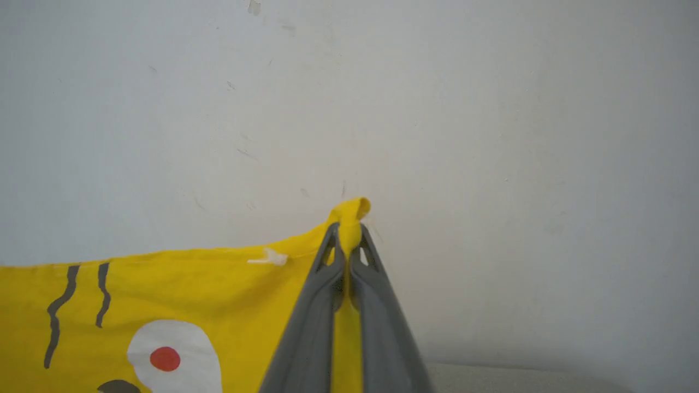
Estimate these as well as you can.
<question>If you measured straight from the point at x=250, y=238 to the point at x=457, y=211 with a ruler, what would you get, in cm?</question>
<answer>approximately 34.5 centimeters</answer>
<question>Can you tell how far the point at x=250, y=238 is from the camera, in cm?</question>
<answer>approximately 47.7 centimeters</answer>
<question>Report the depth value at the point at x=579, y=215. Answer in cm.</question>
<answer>approximately 35.0 centimeters</answer>
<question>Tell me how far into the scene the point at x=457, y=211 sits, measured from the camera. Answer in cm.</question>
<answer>approximately 38.0 centimeters</answer>
